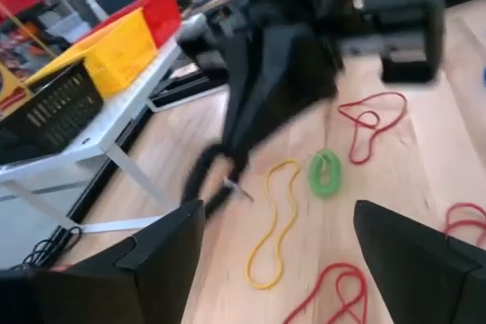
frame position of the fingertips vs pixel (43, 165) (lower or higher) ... Lower
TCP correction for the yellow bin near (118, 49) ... Left 171 mm; up 66 mm
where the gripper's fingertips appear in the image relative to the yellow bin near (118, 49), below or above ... Below
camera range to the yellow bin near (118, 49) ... 338 mm
